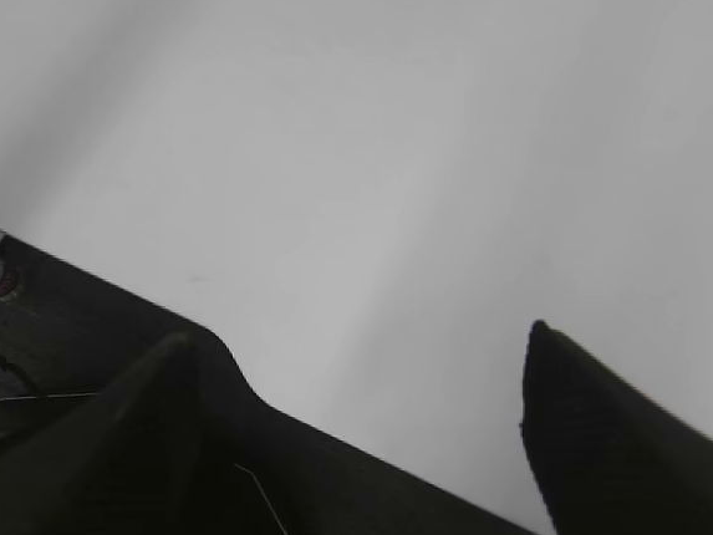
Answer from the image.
> What's the range from the camera to pixel <708, 77>? No need to be exact.
~43 cm
> What's the range from the camera to pixel <581, 235>? No need to be exact.
~40 cm
> What's the range from the camera to pixel <283, 346>? No need to be exact.
~37 cm
> What's the range from the camera to pixel <636, 474>? No need to be exact.
~8 cm
> What's the range from the camera to pixel <8, 261>? No need to be exact.
~117 cm
